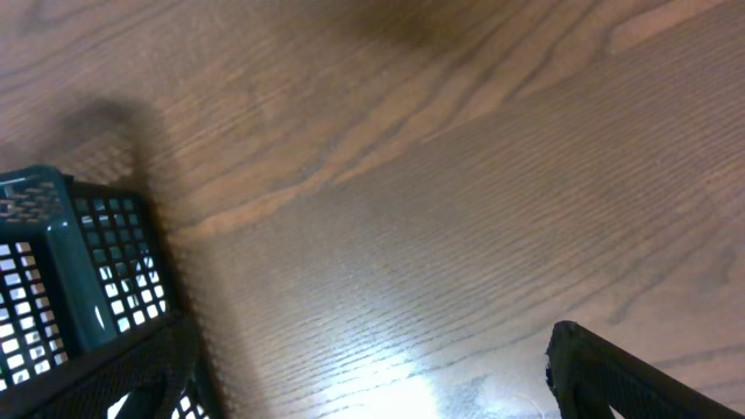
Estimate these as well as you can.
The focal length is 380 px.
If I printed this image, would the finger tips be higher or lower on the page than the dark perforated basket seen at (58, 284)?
lower
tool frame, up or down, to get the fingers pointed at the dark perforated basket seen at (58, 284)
down
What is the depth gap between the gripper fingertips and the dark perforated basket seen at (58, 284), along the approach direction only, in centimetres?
about 19.0 cm
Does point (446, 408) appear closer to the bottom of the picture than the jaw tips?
yes
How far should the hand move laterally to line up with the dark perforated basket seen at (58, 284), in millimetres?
left by 266 mm
